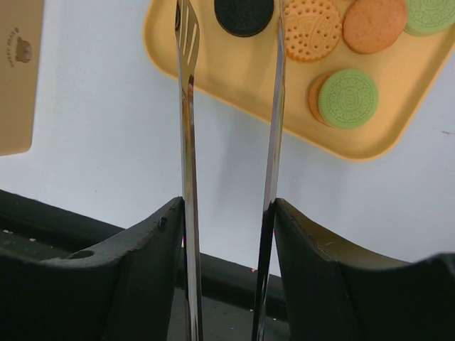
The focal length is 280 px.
Input: If an outpainting tool extended the scene outward past the green cookie at (348,99), away from the black cookie at (244,18), which border would grow, left or right?
A. right B. left
Output: A. right
Input: Suppose a bug flipped the camera feed horizontally. Would the black cookie at (244,18) then show up to the left or right of the green cookie at (348,99)?
A. right B. left
Output: A. right
